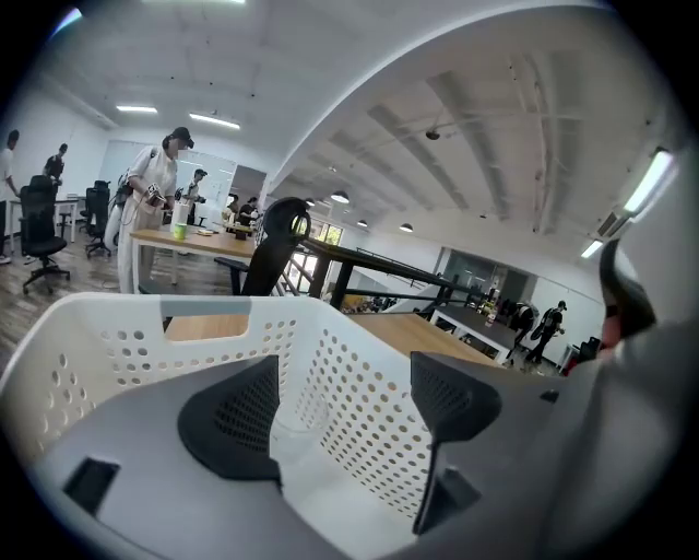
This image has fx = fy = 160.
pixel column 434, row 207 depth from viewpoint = 20 feet
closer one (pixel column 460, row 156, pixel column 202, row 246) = Pixel column 202, row 246
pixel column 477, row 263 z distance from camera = 18 feet
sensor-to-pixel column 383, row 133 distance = 10 feet
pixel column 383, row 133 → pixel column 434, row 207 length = 14 feet
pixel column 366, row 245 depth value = 25 feet
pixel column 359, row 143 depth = 13 feet
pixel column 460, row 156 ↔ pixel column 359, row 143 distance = 9 feet
